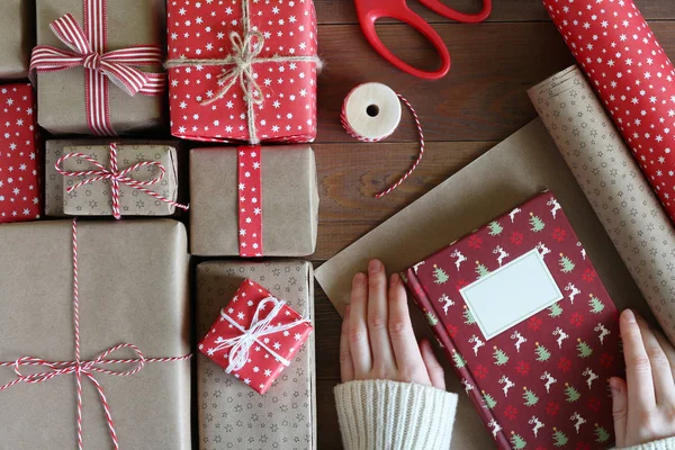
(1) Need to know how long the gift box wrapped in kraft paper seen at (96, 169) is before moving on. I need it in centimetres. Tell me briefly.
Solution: Best guess, 14.0 cm.
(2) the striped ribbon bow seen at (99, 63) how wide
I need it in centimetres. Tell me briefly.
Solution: 13.4 cm
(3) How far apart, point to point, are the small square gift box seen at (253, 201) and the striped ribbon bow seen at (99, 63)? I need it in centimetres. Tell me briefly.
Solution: Straight line: 21.4 cm.
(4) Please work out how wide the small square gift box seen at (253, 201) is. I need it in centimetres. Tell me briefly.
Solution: roughly 13.6 cm
